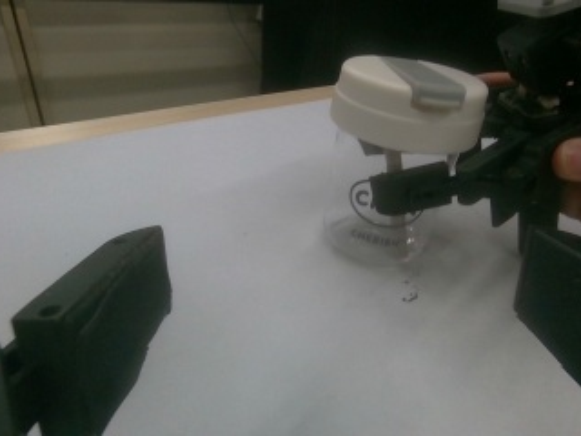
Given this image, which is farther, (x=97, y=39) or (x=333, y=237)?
(x=97, y=39)

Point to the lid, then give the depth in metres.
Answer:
(407, 100), 0.185 metres

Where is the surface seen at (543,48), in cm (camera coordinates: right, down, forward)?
(11.9, -8.0, 18.0)

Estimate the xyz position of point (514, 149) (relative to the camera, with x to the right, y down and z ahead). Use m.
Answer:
(0.109, -0.033, 0.187)

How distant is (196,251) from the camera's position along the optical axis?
248mm

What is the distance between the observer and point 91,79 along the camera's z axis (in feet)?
4.517

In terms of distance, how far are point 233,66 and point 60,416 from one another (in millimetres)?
1837

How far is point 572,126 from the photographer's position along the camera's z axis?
18.3cm

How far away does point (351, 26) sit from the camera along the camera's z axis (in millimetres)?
1287

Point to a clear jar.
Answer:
(376, 226)

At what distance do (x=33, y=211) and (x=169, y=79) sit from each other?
1455 millimetres

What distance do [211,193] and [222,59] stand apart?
60.96 inches

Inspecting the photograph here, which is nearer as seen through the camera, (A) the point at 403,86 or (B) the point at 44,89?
(A) the point at 403,86

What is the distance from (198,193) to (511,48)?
224 mm

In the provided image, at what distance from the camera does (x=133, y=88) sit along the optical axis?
58.92 inches

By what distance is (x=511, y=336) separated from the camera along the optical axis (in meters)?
0.214

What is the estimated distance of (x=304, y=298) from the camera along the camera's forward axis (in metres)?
0.223

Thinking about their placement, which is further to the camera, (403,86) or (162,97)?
(162,97)

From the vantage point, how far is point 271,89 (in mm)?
1766
